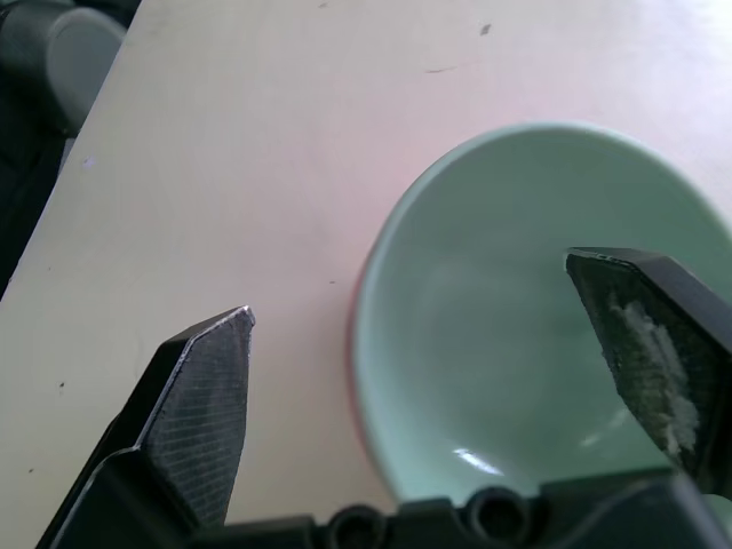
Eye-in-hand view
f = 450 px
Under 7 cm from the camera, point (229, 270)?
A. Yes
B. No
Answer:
B
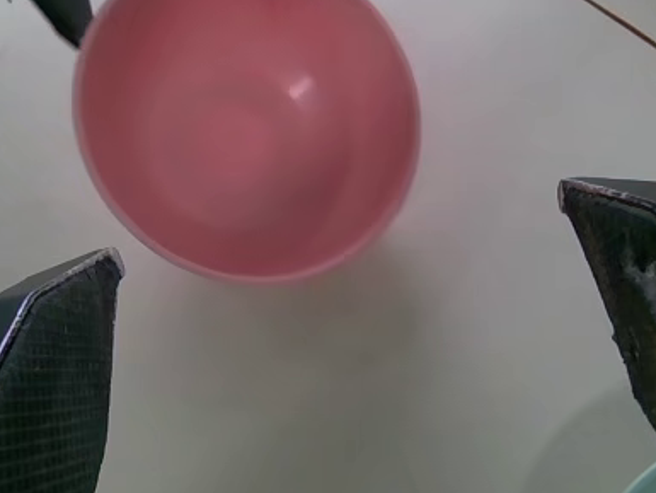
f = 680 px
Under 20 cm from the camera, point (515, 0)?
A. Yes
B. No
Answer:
B
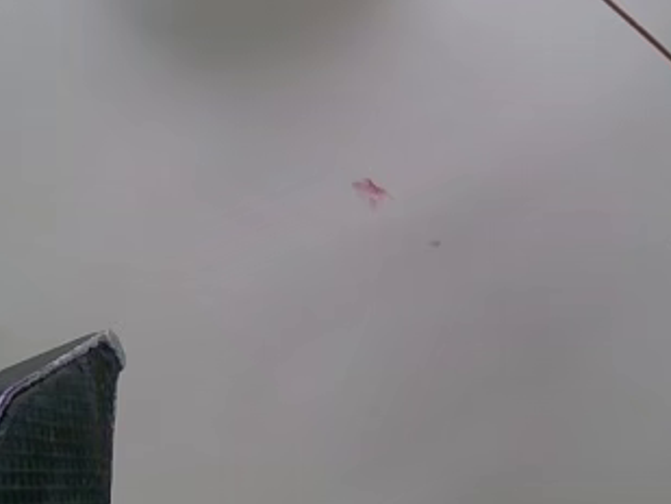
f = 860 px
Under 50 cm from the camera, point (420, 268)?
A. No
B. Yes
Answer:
B
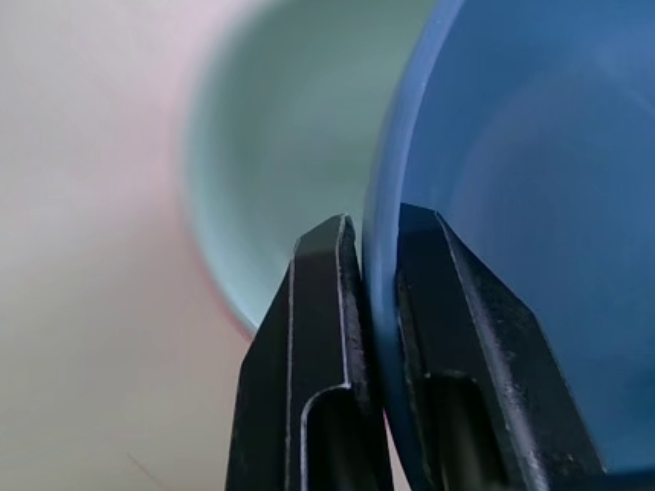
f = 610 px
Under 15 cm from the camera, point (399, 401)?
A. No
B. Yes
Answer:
B
